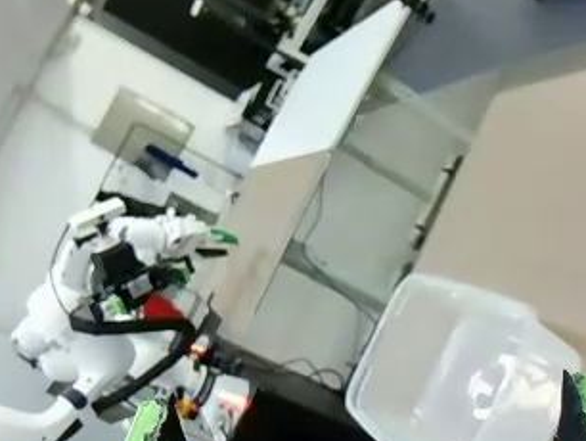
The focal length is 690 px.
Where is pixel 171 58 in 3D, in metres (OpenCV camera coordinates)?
(-0.934, -1.227, 5.157)

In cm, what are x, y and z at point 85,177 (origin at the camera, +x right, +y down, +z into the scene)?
(-156.1, -32.5, 506.7)

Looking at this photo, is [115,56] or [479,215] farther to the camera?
[115,56]

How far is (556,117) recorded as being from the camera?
0.98 meters

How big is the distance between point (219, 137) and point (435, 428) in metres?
4.55

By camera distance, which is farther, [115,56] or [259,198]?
[115,56]

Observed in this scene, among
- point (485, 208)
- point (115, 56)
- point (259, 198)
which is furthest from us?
point (115, 56)

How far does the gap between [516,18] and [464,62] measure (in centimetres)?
43.6

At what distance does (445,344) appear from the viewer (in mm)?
959

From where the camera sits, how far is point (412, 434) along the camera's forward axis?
36.06 inches

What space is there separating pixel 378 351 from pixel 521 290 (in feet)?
1.11

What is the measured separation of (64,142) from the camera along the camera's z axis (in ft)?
16.53

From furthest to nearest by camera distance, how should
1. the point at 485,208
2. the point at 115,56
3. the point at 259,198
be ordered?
the point at 115,56 > the point at 259,198 > the point at 485,208

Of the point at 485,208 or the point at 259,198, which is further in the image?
the point at 259,198

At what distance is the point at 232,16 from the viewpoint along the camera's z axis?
516.4 centimetres

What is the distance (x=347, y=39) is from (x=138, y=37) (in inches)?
117.20

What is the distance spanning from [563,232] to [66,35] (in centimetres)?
483.9

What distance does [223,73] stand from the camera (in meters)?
5.23

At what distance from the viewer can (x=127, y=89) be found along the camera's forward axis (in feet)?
16.79

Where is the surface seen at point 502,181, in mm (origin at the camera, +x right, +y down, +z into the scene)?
(322, -62, 1038)

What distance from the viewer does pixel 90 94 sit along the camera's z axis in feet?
16.68

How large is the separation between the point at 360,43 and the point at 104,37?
3.28 m

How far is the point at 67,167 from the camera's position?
5.05m
